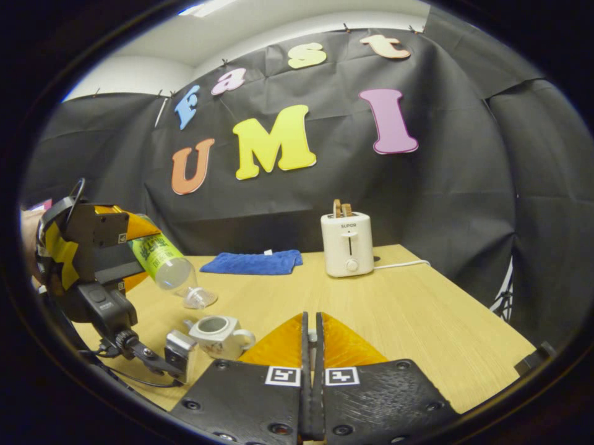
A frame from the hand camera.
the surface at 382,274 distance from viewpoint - 44 centimeters
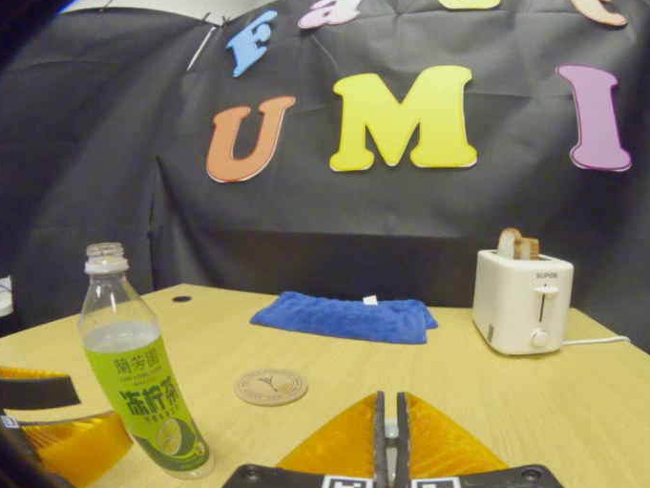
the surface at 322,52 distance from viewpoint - 78 centimeters
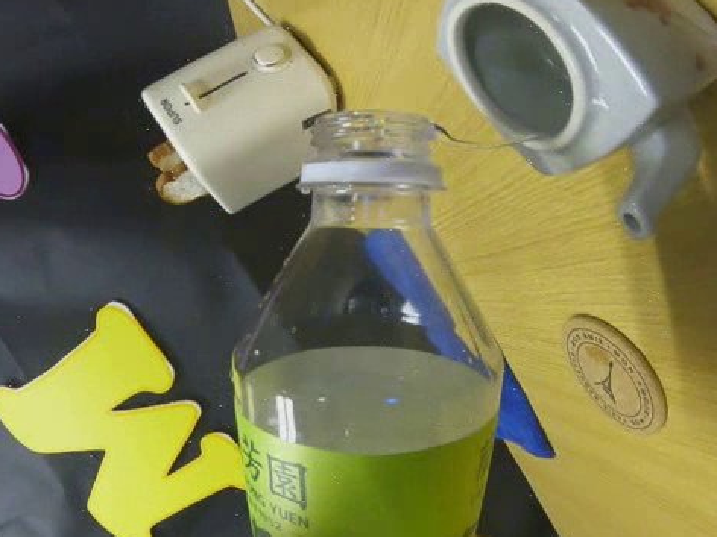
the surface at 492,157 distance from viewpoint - 30 centimeters
